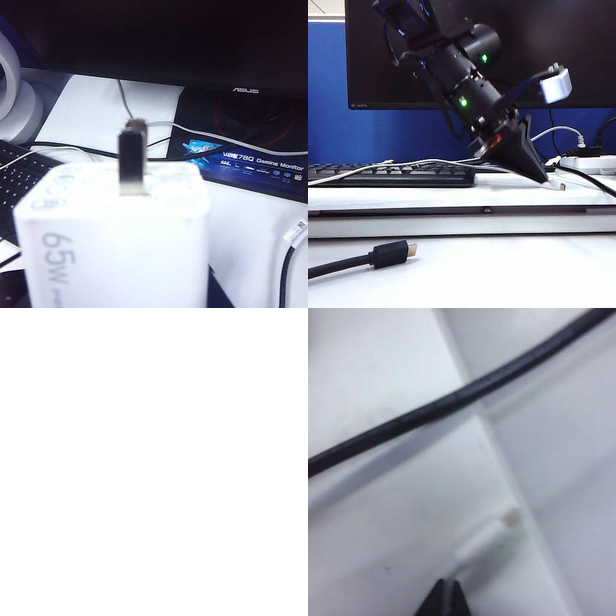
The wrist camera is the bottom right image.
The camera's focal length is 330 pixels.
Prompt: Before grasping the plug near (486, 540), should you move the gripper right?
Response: yes

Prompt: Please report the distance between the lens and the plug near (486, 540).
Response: around 0.11 m

